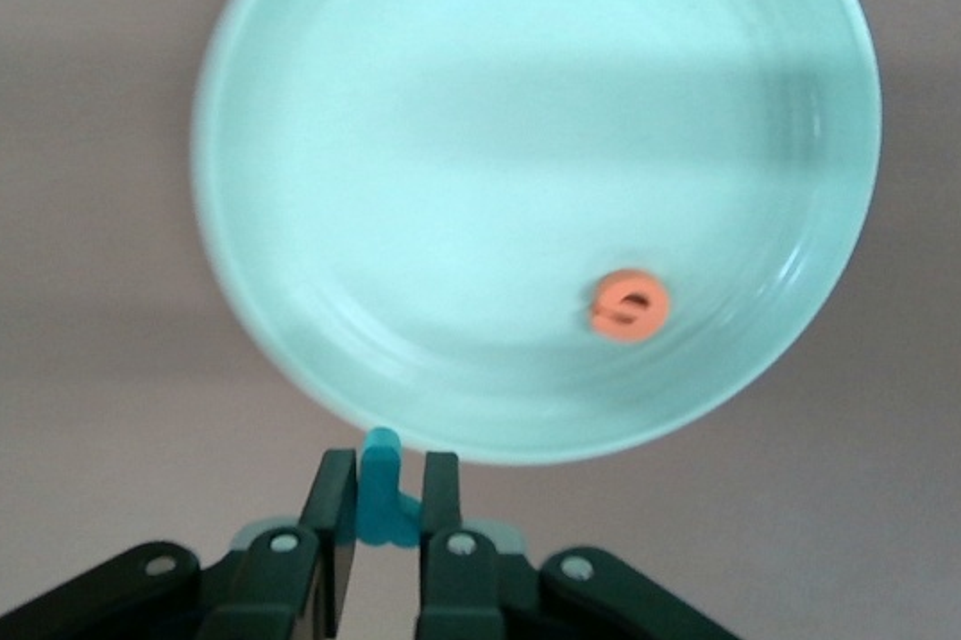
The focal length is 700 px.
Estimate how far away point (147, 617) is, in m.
0.101
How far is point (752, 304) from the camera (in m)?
0.231
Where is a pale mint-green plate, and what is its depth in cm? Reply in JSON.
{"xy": [548, 52], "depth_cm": 21.1}
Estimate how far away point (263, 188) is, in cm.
22.0
